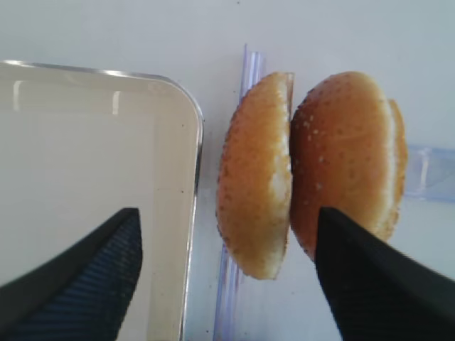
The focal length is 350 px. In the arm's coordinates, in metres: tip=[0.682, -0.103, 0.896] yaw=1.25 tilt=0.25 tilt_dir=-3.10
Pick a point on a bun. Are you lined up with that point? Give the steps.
Bun: at (254, 177)
Spot straight below the gripper: (230, 220)
Offset right in the picture ≈ 0.009 m
Offset up in the picture ≈ 0.018 m
Picture right, in the arm's axes = (cos(yaw), sin(yaw)) = (cos(1.25), sin(1.25)) = (0.315, 0.949)
Picture up, in the arm's axes = (-sin(yaw), cos(yaw)) = (-0.949, 0.315)
Move = offset right × picture right + offset up × picture up = 0.009 × (0.315, 0.949) + 0.018 × (-0.949, 0.315) = (-0.014, 0.014) m
New position = tip + move = (0.682, -0.103) + (-0.014, 0.014) = (0.668, -0.089) m
Length of the move = √((-0.014)² + 0.014²) = 0.01980 m
Lined up (within 0.02 m)? 0.01980 < 0.02, so yes
